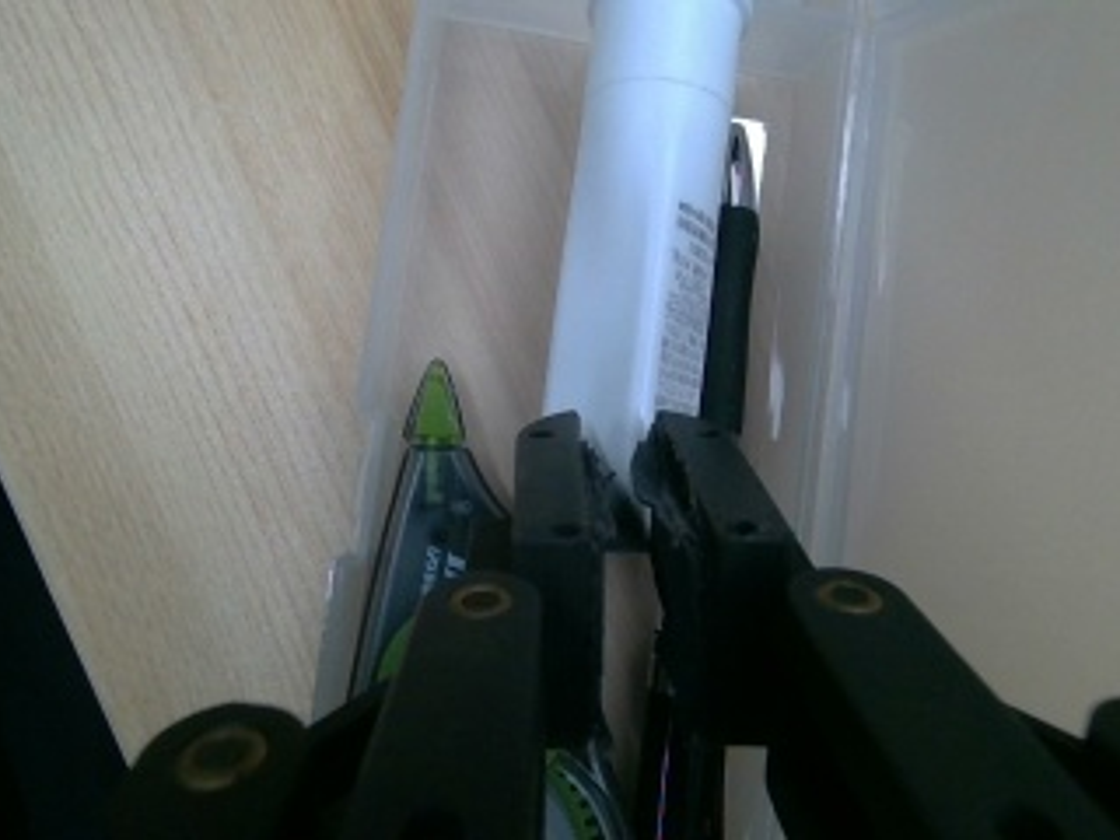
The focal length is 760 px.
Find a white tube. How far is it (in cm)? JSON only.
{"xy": [663, 61], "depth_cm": 9.5}
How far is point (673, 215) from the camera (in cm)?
9.6
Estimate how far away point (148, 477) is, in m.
0.128
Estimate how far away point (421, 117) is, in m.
0.135
